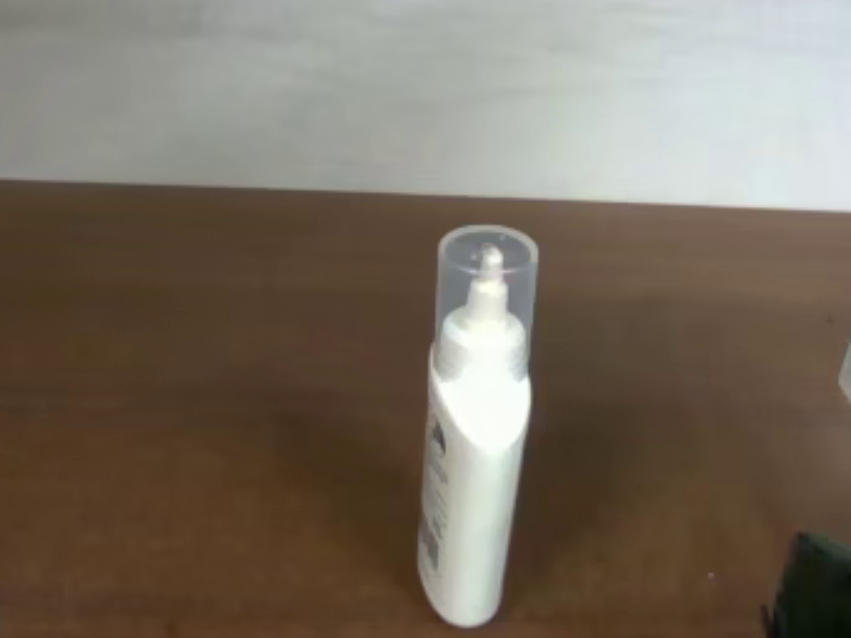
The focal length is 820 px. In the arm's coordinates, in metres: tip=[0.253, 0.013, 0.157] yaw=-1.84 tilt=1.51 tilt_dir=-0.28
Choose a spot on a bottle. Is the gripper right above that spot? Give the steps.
Bottle: at (479, 389)
Spot straight below the gripper: below the image
Offset right in the image ≈ 0.030 m
Offset up in the image ≈ 0.133 m
Image right, in the arm's axes = (cos(yaw), sin(yaw)) = (cos(-1.84), sin(-1.84)) = (-0.266, -0.964)
Image up, in the arm's axes = (-sin(yaw), cos(yaw)) = (0.964, -0.266)
Move = offset right * image right + offset up * image up = 0.030 * (-0.266, -0.964) + 0.133 * (0.964, -0.266) = (0.120, -0.064) m
New position = tip + move = (0.253, 0.013) + (0.120, -0.064) = (0.373, -0.051) m
Distance to move = sqrt(0.120^2 + (-0.064)^2) = 0.136 m
Lined up (within 0.02 m)? 0.136 >= 0.02, so no
